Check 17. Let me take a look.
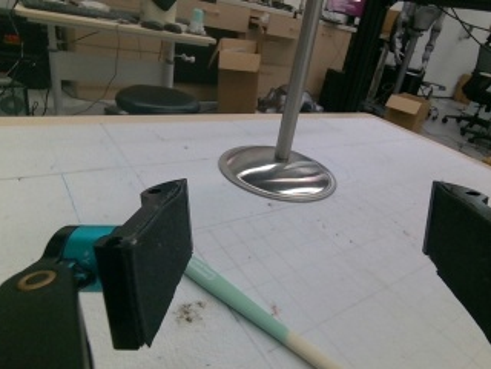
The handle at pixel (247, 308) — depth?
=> ~22.0 cm
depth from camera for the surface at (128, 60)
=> ~191.6 cm
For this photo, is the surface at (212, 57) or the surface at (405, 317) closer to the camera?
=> The surface at (405, 317)
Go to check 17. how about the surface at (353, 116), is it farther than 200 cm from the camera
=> Nope
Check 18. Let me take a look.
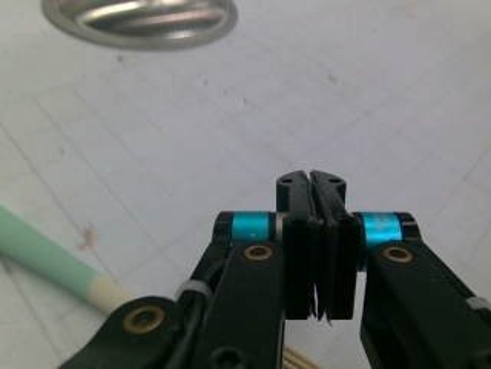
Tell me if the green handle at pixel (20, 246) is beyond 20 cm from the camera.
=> Nope
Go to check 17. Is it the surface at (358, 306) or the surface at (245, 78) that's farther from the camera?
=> The surface at (245, 78)
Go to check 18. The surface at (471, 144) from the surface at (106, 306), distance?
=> ~22.9 cm
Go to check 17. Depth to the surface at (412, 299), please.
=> ~25.1 cm
